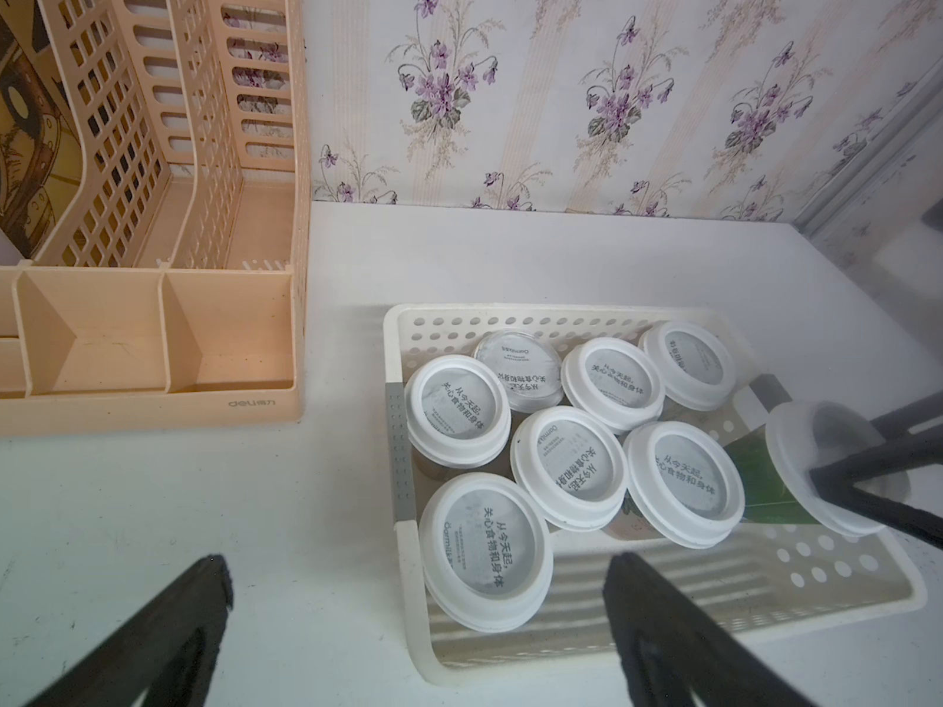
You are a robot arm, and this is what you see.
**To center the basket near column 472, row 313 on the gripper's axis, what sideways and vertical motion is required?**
right by 1.6 inches, down by 1.0 inches

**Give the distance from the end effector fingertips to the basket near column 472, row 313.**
8.8 inches

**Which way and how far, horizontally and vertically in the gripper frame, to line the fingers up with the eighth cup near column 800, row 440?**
right by 8.5 inches, down by 2.3 inches

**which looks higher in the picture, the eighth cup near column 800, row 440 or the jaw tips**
the eighth cup near column 800, row 440

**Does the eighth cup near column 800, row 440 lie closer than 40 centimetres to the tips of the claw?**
yes

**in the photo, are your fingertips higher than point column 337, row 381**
no

